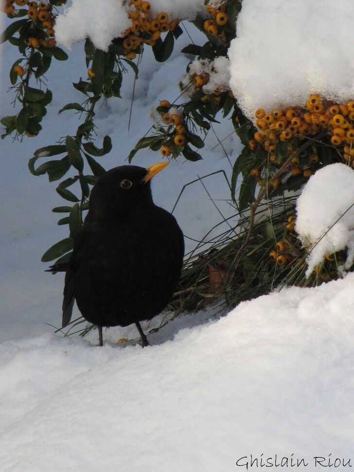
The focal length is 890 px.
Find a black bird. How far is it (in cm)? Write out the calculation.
Position in the image: (123, 253)
Endpoints: (100, 345), (139, 168)
Size in pixels = √((139 - 100)² + (345 - 168)²) = 181 px
Actual size ≈ 16.9 cm
Depth = focal length × actual size / size in pixels = 890 × 16.9 / 181 = 83.1 cm
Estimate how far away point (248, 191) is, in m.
0.878
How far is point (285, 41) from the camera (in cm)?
80.1
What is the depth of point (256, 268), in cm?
88.1
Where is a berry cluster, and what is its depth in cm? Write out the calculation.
Position in the image: (175, 131)
Endpoints: (167, 100), (170, 154)
Size in pixels = √((170 - 167)² + (154 - 100)²) = 54 px
Actual size ≈ 5.5 cm
Depth = focal length × actual size / size in pixels = 890 × 5.5 / 54 = 90.6 cm
